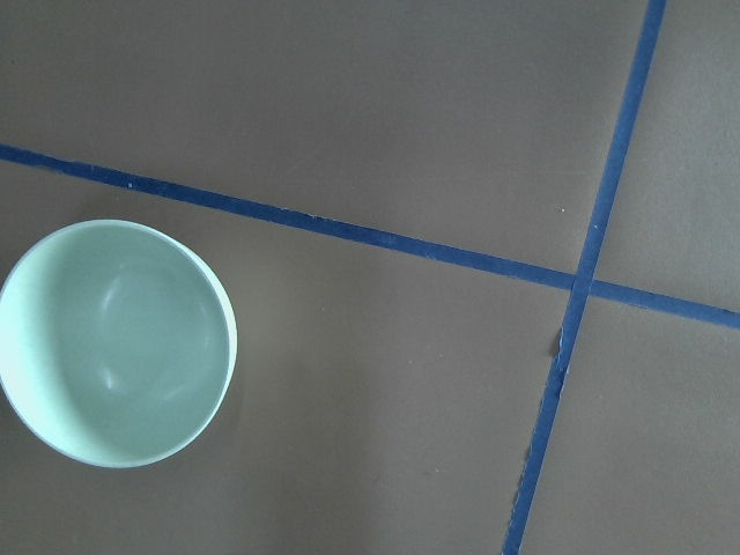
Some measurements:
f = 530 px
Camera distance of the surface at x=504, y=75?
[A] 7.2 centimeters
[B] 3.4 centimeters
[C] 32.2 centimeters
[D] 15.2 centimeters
C
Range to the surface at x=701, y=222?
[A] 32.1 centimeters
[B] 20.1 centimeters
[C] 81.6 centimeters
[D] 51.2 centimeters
A
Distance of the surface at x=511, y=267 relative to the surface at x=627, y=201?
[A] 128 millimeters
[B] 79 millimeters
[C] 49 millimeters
B
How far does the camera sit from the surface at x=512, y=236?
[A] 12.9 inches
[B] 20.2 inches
A
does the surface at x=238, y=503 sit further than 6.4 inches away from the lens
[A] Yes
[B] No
A
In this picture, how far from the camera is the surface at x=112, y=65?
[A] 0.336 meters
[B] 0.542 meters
A
